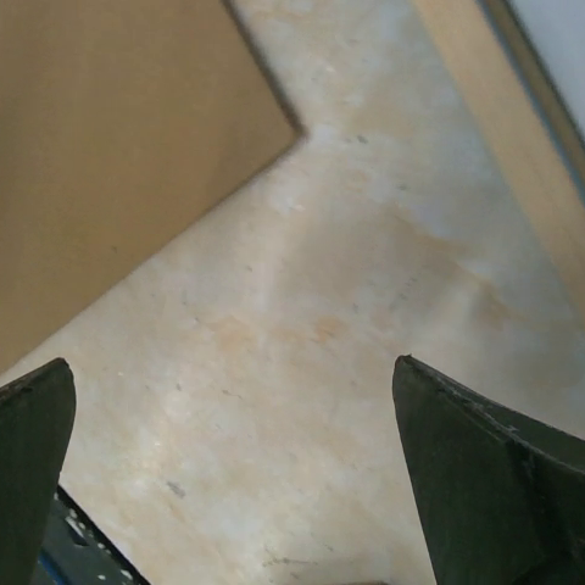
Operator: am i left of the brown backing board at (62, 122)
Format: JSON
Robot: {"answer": false}
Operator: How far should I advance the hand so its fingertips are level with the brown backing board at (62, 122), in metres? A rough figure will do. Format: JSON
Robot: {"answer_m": 0.15}
